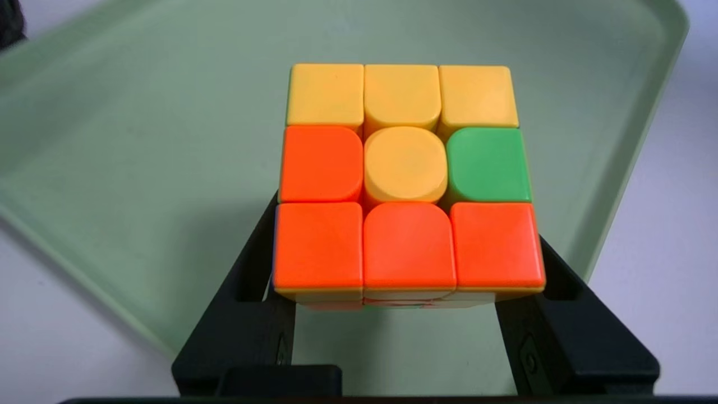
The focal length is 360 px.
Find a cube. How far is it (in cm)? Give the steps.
Pixel: (407, 168)
Edge pixels: (364, 166), (447, 163)
Span in the image = √((447 - 364)² + (166 - 163)²) = 83 px
True span ≈ 2.0 cm
Distance from the camera = focal length × true span / span in the image = 360 × 2.0 / 83 = 8.7 cm
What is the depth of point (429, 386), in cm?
14.2
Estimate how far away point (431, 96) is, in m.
0.092
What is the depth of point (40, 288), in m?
0.137
